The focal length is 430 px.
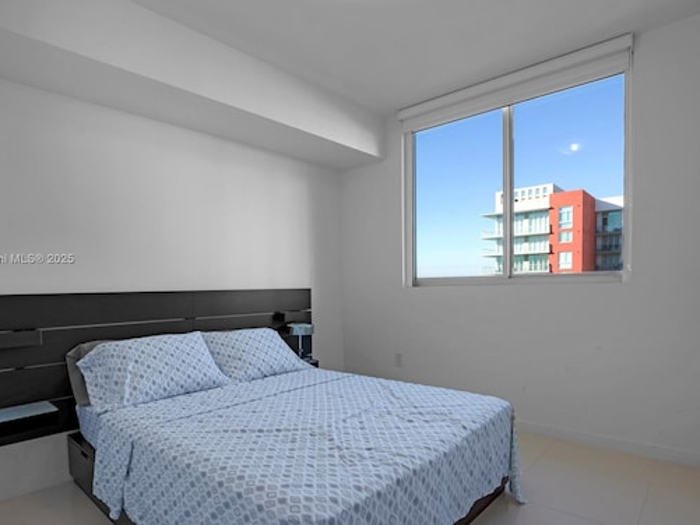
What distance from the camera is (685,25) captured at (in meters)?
2.58

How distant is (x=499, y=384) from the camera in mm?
3345

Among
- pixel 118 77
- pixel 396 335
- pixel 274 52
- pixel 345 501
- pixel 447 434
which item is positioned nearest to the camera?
pixel 345 501

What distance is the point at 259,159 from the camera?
11.8 ft

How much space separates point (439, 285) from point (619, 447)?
1.68 metres

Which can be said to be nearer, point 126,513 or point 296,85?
point 126,513

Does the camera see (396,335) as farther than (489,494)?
Yes

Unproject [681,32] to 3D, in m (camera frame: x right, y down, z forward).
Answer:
(1.98, -1.37, 2.60)

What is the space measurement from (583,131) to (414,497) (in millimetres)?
2779

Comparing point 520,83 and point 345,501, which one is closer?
point 345,501

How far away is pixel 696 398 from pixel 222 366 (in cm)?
286

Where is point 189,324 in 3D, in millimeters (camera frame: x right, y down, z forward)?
(-1155, 446, 3068)

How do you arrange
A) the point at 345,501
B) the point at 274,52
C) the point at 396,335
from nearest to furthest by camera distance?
the point at 345,501, the point at 274,52, the point at 396,335

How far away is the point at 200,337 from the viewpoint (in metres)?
2.71

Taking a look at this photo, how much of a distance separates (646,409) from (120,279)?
3441 mm

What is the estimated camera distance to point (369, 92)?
3467 mm

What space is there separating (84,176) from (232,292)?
1.28m

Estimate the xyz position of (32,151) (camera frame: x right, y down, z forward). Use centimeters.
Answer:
(-180, -63, 240)

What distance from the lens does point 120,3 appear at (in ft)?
7.34

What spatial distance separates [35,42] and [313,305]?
2762 mm

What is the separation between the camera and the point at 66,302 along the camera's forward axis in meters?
2.49

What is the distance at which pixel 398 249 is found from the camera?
3946mm

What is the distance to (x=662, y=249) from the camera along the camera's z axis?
2.66m
